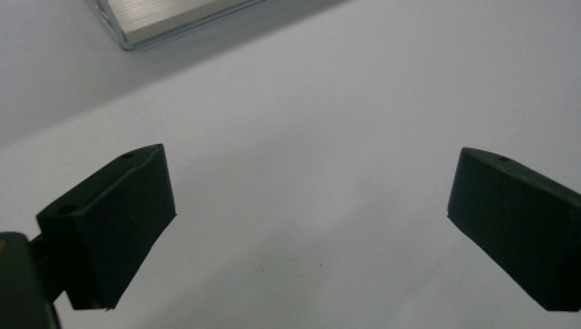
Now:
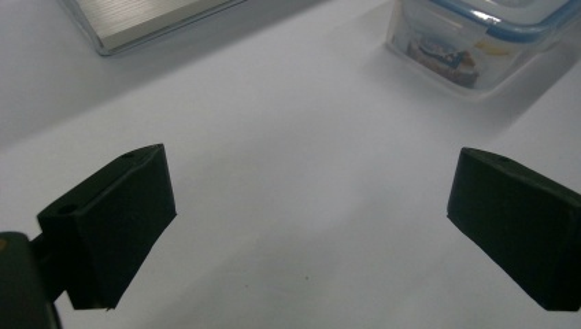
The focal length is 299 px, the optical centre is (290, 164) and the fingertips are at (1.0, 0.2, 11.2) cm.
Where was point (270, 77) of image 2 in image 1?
[286, 75]
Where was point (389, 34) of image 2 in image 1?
[405, 35]
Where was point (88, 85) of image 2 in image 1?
[111, 77]
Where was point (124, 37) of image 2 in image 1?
[147, 32]
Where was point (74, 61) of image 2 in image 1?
[98, 54]
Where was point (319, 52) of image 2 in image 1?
[336, 51]
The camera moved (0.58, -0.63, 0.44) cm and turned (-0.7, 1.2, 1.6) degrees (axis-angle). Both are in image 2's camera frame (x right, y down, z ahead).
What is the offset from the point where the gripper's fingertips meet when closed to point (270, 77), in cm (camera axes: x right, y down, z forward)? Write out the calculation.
Same point in image 1: (286, 75)
Lens distortion: small
With the camera's turn undone = (286, 75) rotated by (0.7, -1.2, -1.6) degrees = (277, 71)
Shift in x = 277 - 270 = 7 px, too small to triangulate
Depth by eye ≈ 20.2 cm
Right of the camera = (x - centre x) * depth / focal length = (270 - 290) * 20.2 / 299 = -1.4 cm
Down from the camera = (y - centre y) * depth / focal length = (77 - 164) * 20.2 / 299 = -5.9 cm
Offset = (right, down, depth) - fingertips = (-1.4, -5.9, 20.2) - (1.0, 0.2, 11.2) = (-2.4, -6.1, 9.0) cm
Would closing now pinch that exact spot? no
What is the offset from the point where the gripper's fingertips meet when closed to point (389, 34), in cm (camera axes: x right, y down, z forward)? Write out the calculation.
Same point in image 1: (405, 35)
Lens distortion: small
With the camera's turn undone = (405, 35) rotated by (0.7, -1.2, -1.6) degrees = (395, 29)
Shift in x = 395 - 389 = 6 px, too small to triangulate
Depth by eye ≈ 22.0 cm
Right of the camera = (x - centre x) * depth / focal length = (389 - 290) * 22.0 / 299 = 7.3 cm
Down from the camera = (y - centre y) * depth / focal length = (34 - 164) * 22.0 / 299 = -9.6 cm
Offset = (right, down, depth) - fingertips = (7.3, -9.6, 22.0) - (1.0, 0.2, 11.2) = (6.3, -9.8, 10.8) cm
Would closing now pinch that exact spot? no
